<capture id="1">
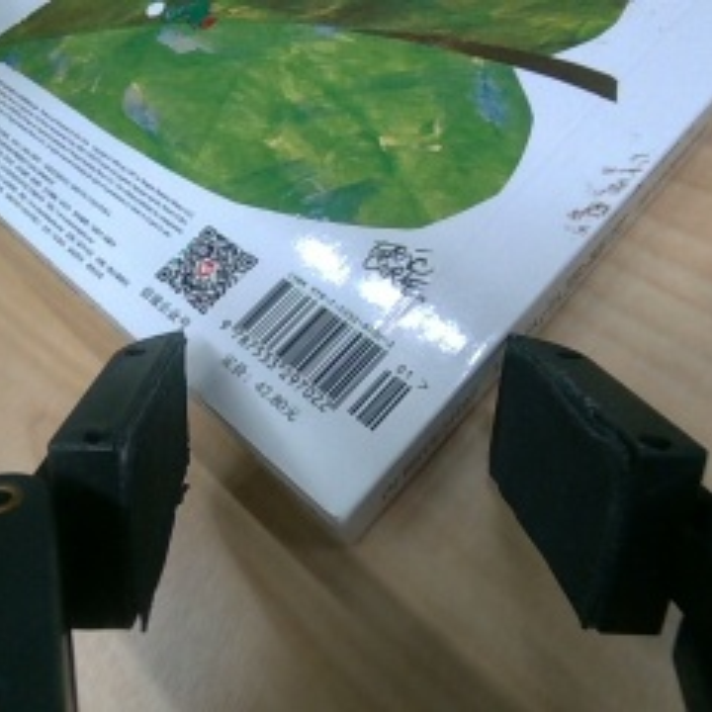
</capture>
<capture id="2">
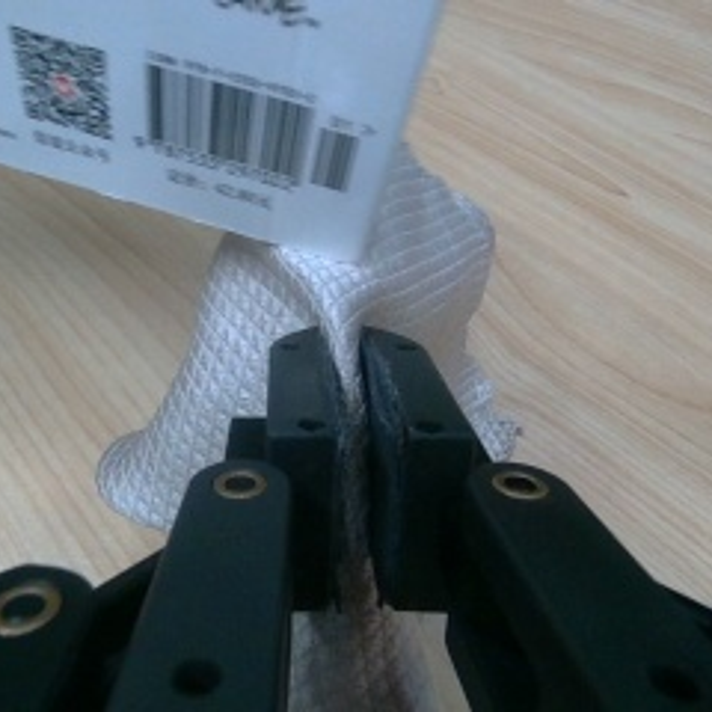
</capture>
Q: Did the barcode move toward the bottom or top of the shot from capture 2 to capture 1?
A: bottom
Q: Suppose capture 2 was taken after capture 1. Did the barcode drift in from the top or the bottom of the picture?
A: the bottom
